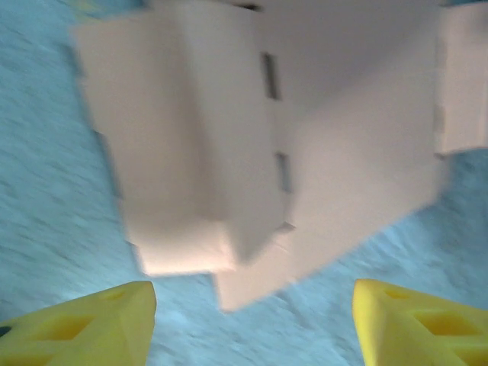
Input: Compute the displacement from the fingertips to the sheet located at column 267, row 130 in the end-effector frame.
Output: right 0.7 centimetres / up 3.5 centimetres / forward 6.4 centimetres
